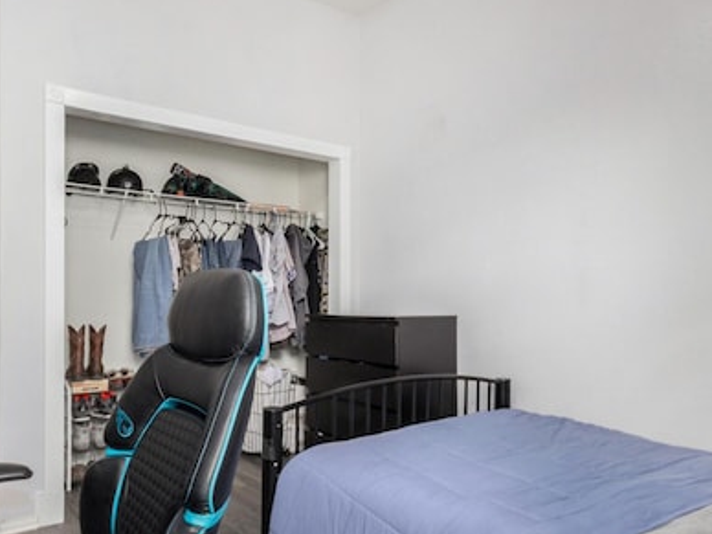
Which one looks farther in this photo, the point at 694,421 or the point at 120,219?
the point at 120,219

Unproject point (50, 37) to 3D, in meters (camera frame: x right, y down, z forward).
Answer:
(-1.46, -1.10, 2.42)

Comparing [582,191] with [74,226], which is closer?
[582,191]

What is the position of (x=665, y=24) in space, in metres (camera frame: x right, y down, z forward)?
(1.21, -0.96, 2.33)

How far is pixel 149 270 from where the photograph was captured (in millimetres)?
3285

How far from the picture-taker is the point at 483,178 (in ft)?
9.64

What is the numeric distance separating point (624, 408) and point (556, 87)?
1.46 metres

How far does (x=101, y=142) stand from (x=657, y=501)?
3454 mm

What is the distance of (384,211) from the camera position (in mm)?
3484

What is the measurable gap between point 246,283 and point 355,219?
261cm

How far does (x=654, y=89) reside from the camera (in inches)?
92.4

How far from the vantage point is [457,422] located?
2.25m

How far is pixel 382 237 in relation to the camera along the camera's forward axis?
11.4ft

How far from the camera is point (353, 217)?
3.69 metres

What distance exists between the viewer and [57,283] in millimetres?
2381

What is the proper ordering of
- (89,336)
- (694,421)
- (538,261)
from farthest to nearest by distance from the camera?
(89,336) → (538,261) → (694,421)

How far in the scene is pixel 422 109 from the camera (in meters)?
3.28

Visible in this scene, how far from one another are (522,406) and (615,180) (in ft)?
3.69

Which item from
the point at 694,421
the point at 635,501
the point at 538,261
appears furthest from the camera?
the point at 538,261

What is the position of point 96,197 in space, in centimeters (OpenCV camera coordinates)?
(-170, -46, 335)

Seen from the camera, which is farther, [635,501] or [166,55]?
[166,55]

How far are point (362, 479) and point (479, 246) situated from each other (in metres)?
1.62

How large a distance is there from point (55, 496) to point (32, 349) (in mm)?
699
